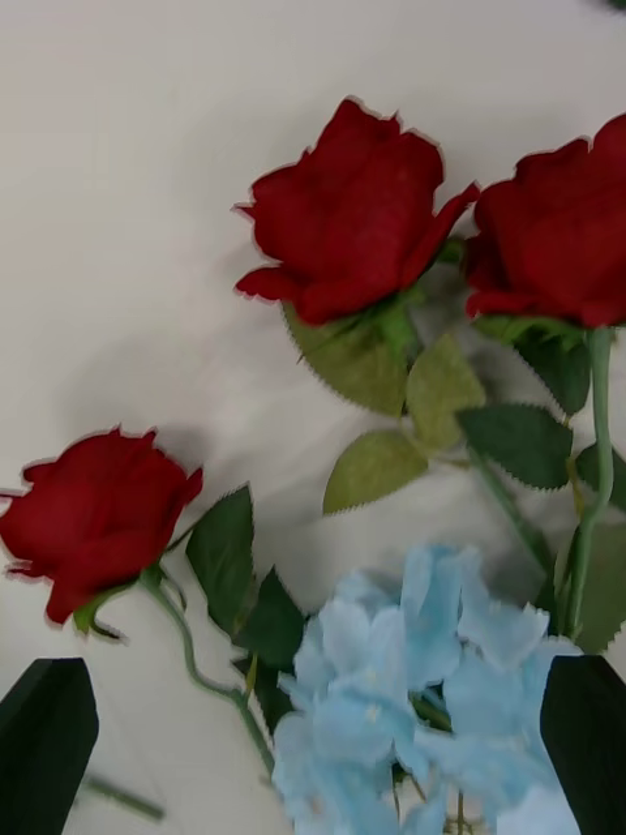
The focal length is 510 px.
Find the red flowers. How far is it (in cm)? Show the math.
Location: (346, 217)
Edge pixels: (265, 298), (427, 141)
Size in the image = √((427 - 265)² + (298 - 141)²) = 226 px
True size ≈ 7.4 cm
Distance from the camera = focal length × true size / size in the image = 510 × 7.4 / 226 = 16.7 cm
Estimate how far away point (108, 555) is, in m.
0.20
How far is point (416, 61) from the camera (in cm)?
20.5
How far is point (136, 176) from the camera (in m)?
0.23
